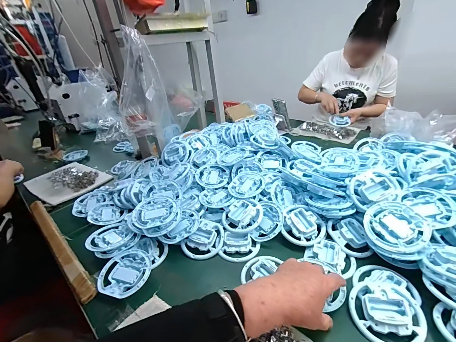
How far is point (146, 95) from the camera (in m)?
0.702
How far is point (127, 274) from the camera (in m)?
0.482
